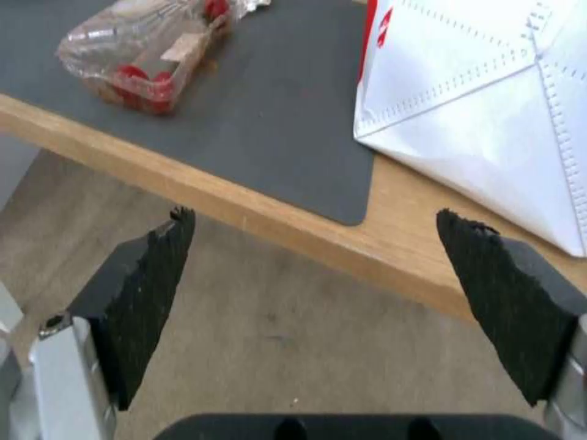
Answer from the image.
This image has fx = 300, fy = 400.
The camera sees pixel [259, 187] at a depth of 24.4cm.
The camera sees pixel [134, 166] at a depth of 24.7cm.
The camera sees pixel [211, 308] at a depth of 101.9cm.
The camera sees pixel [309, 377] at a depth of 93.9cm.
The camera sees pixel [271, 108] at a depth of 30.6cm.
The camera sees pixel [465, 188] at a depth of 24.8cm.
